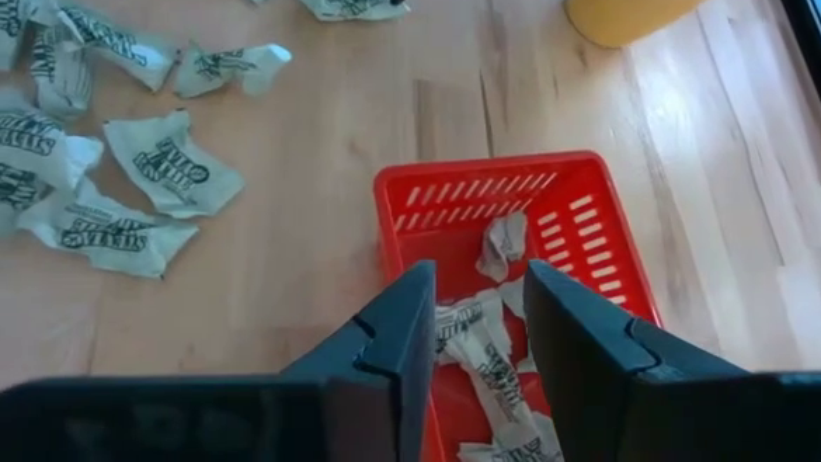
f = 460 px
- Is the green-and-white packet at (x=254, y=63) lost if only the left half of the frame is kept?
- No.
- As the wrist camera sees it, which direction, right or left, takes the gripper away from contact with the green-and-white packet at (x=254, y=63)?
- Right.
